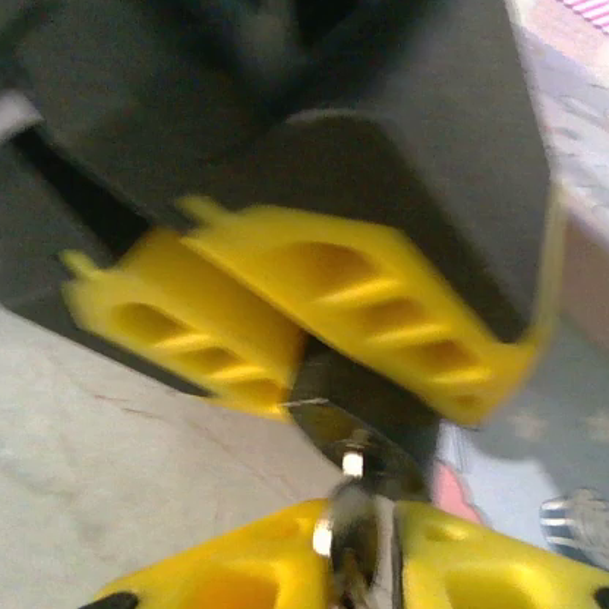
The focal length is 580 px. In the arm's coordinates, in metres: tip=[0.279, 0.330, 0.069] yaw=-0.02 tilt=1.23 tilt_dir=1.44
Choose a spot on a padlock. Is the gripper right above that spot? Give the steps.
Padlock: pixel (347, 401)
Spot straight below the gripper: (365, 532)
Error right in the image ≈ -0.011 m
Error up in the image ≈ 0.004 m
Image right, in the arm's axes = (cos(yaw), sin(yaw)) = (cos(-0.02), sin(-0.02)) = (1.000, -0.020)
Image up, in the arm's axes = (-sin(yaw), cos(yaw)) = (0.020, 1.000)
Move = error right × image right + error up × image up = -0.011 × (1.000, -0.020) + 0.004 × (0.020, 1.000) = (-0.011, 0.004) m
Target = tip + move = (0.279, 0.330) + (-0.011, 0.004) = (0.268, 0.334) m
Length of the move = √((-0.011)² + 0.004²) = 0.012 m
Lined up (within 0.02 m)? 0.012 < 0.02, so yes
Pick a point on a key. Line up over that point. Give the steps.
Key: pixel (352, 565)
Spot straight below the gripper: (365, 532)
Error right in the image ≈ -0.005 m
Error up in the image ≈ -0.009 m
Image right, in the arm's axes = (cos(yaw), sin(yaw)) = (cos(-0.02), sin(-0.02)) = (1.000, -0.020)
Image up, in the arm's axes = (-sin(yaw), cos(yaw)) = (0.020, 1.000)
Move = error right × image right + error up × image up = -0.005 × (1.000, -0.020) + (-0.009) × (0.020, 1.000) = (-0.005, -0.009) m
Target = tip + move = (0.279, 0.330) + (-0.005, -0.009) = (0.274, 0.321) m
Length of the move = √((-0.005)² + (-0.009)²) = 0.010 m
Lined up to begin with (within 0.02 m)? 0.010 < 0.02, so yes
